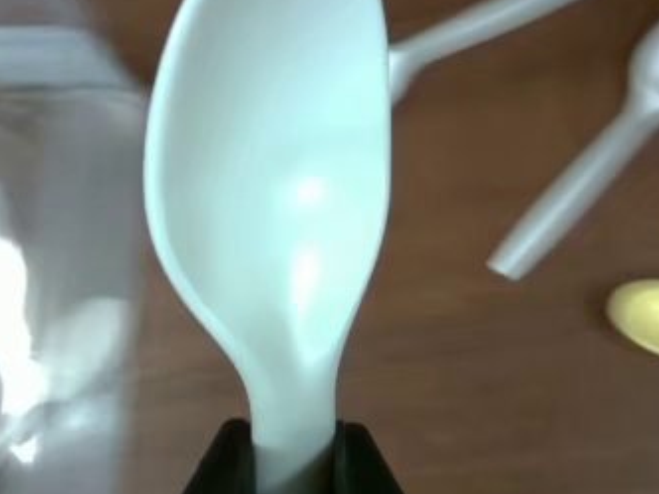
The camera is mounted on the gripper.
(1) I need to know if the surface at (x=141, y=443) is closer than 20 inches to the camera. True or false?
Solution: True.
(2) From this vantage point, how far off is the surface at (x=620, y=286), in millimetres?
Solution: 308 millimetres.
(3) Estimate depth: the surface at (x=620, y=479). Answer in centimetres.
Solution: 29.5 centimetres.
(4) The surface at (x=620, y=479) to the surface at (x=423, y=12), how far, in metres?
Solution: 0.245 metres.
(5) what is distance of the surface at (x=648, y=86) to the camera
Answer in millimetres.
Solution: 317 millimetres.
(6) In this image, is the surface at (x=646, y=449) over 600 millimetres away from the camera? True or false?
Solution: False.
